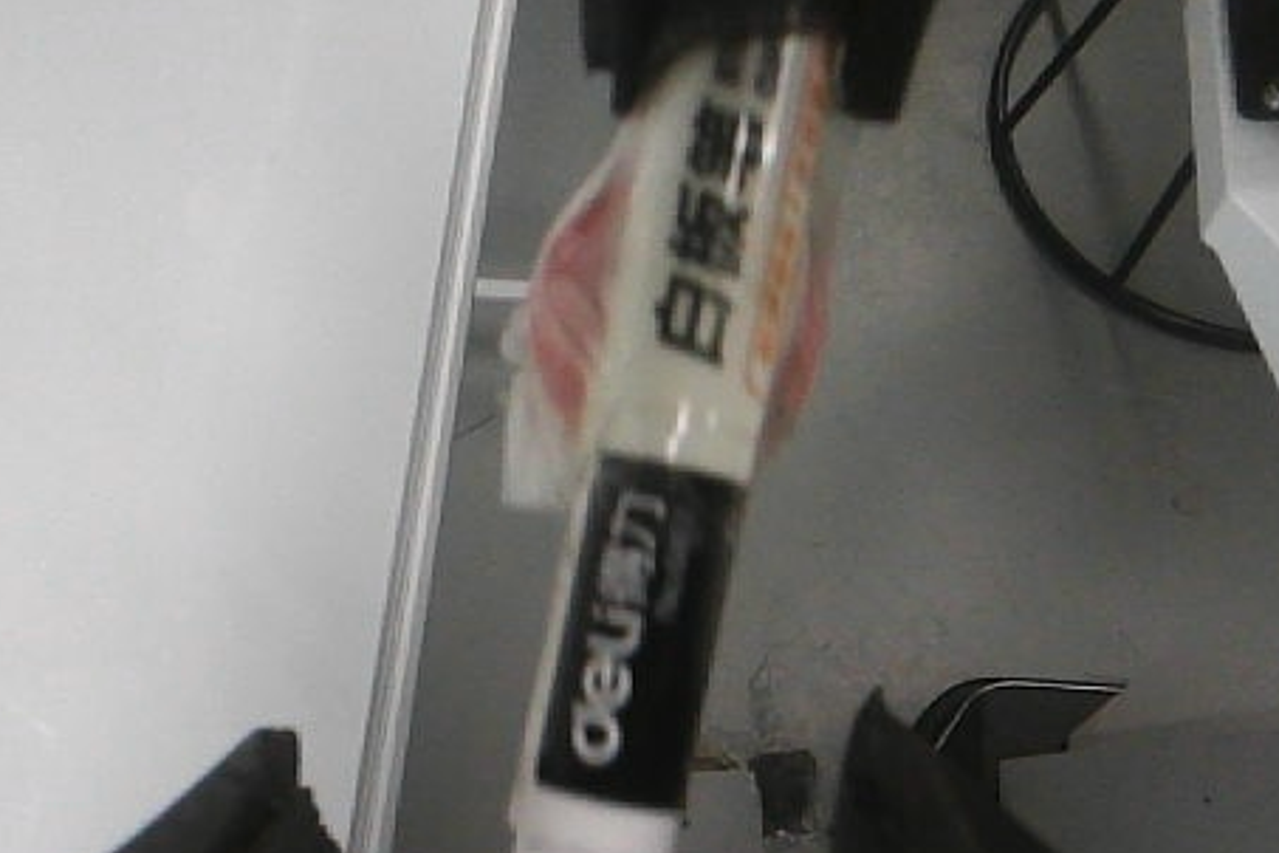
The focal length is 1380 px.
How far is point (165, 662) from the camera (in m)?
0.38
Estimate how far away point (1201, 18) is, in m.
0.43
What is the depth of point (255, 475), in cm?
41.0
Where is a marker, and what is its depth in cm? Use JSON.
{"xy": [715, 252], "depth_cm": 12.0}
